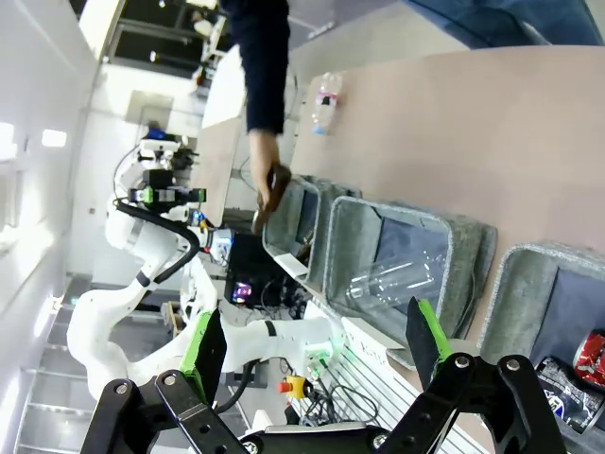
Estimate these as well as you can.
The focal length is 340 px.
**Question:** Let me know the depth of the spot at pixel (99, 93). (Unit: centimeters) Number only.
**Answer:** 401.8

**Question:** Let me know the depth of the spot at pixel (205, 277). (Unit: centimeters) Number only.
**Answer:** 197.5

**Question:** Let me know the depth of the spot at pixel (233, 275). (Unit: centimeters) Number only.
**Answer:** 248.8

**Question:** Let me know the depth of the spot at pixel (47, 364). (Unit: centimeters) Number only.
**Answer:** 278.8

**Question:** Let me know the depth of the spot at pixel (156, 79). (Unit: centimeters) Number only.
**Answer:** 433.8

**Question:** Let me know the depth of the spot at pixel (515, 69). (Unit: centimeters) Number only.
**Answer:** 42.5

